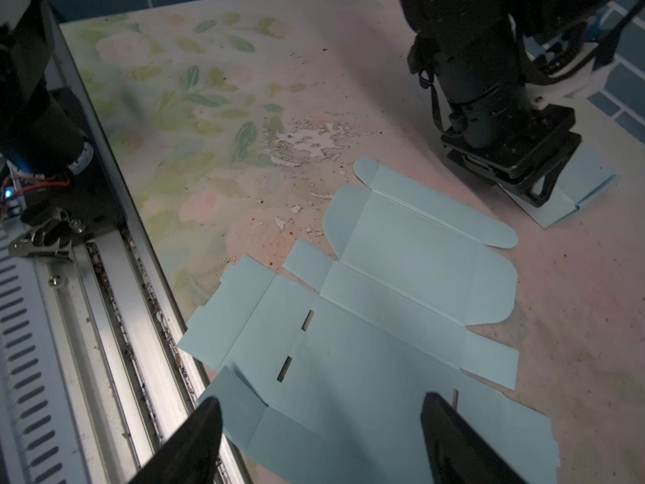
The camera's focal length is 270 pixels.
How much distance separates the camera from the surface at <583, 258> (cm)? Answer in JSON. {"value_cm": 33.6}
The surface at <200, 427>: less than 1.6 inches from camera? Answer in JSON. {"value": false}
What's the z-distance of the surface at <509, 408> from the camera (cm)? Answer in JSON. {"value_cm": 24.6}
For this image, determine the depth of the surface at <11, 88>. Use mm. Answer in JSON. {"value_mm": 198}
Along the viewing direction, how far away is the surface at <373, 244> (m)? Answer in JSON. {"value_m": 0.302}
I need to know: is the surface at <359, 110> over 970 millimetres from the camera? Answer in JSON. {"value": false}
